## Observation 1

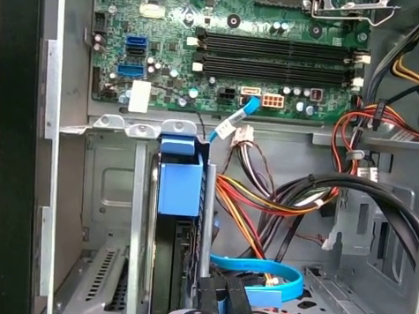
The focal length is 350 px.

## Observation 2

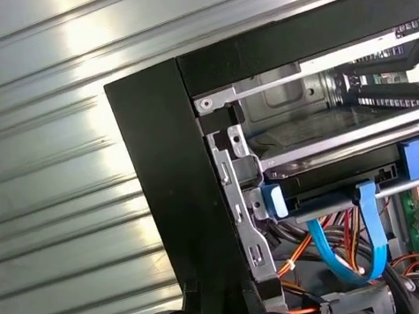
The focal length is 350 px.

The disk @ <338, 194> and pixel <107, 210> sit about 23.8 cm from each other.
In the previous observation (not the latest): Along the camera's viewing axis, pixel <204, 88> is 31.2 cm out.
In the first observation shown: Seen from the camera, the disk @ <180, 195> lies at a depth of 17.7 cm.
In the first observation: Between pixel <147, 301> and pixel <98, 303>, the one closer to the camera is pixel <147, 301>.
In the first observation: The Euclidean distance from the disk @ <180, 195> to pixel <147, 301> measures 6.2 cm.
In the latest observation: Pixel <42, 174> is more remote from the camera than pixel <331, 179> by 15.5 cm.
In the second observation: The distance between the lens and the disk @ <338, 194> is 18.9 cm.
